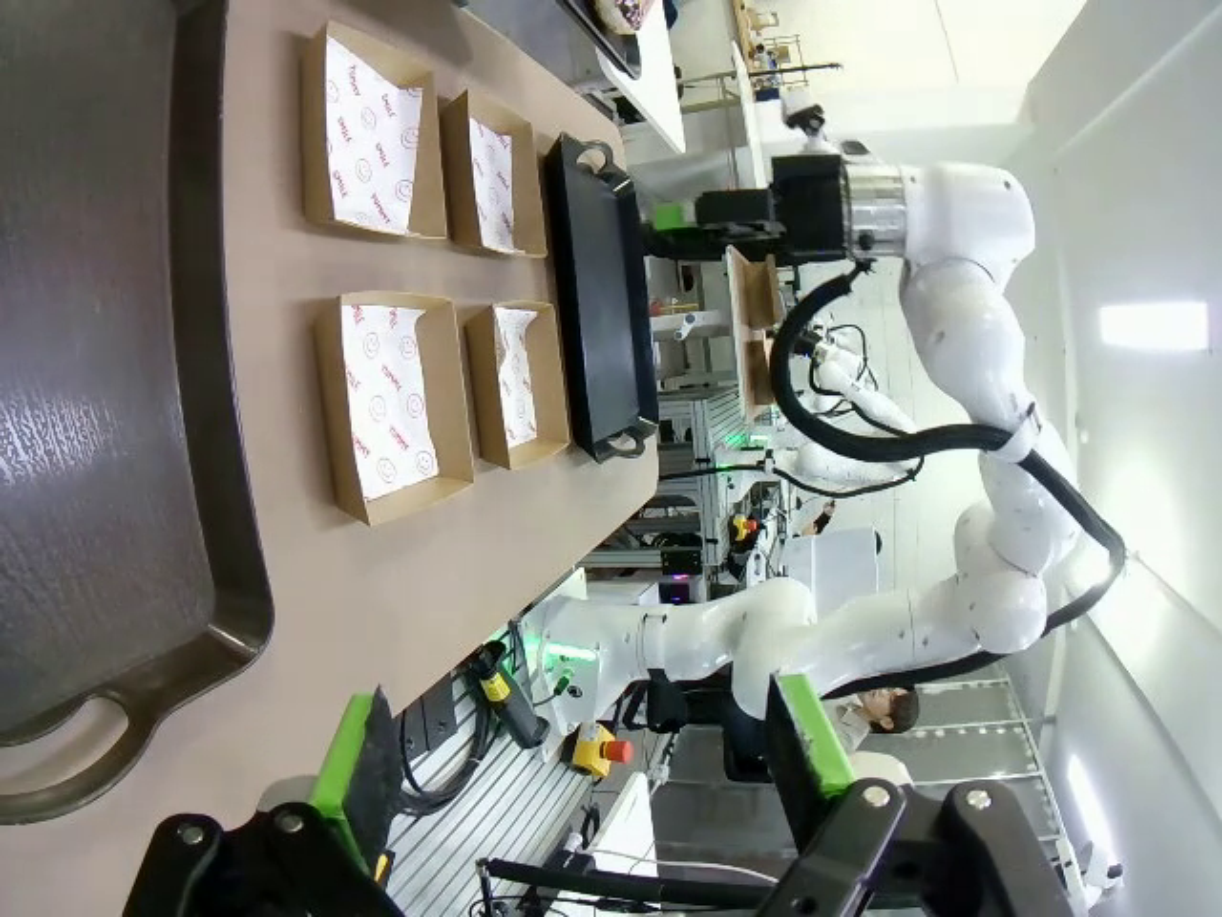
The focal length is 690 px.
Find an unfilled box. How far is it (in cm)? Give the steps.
Pixel: (388, 344)
Endpoints: (381, 291), (409, 513)
Span in the image = √((409 − 381)² + (513 − 291)²) = 224 px
Real span ≈ 15.5 cm
Depth = focal length × real span ÷ span in the image = 690 × 15.5 ÷ 224 = 47.7 cm
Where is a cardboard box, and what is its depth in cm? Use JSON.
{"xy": [401, 67], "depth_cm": 46.4}
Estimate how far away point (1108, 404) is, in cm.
295.1
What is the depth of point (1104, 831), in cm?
249.5
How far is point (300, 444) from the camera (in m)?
0.396
